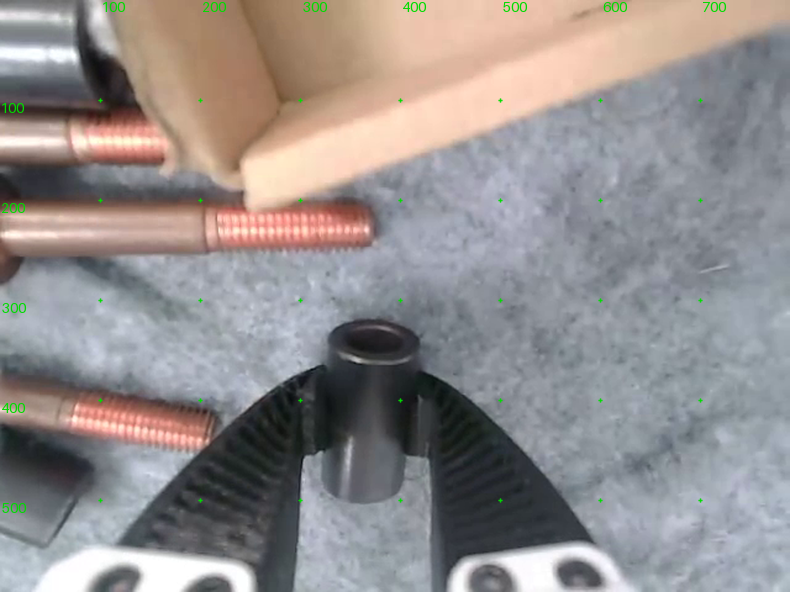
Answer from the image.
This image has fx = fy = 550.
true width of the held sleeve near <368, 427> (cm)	2.1
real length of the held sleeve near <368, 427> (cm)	3.8
